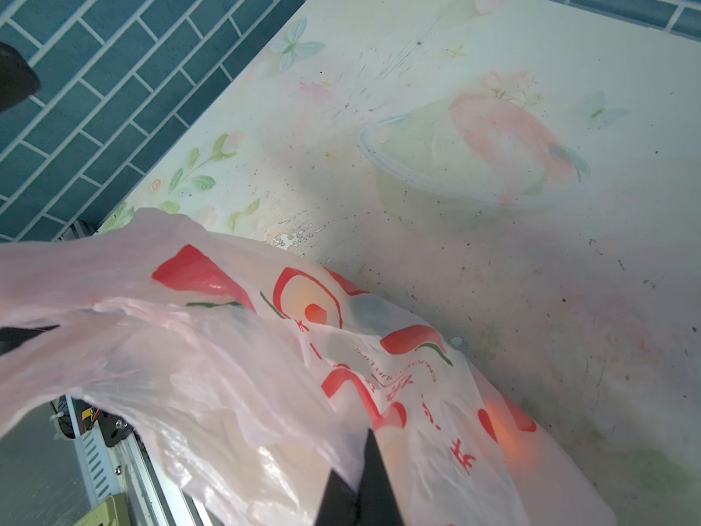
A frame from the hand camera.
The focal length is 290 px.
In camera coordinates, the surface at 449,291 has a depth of 31 cm.
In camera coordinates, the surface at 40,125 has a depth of 47 cm.
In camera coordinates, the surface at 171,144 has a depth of 60 cm.
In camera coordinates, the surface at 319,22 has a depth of 53 cm.
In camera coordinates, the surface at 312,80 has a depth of 48 cm.
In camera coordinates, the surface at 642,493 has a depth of 22 cm.
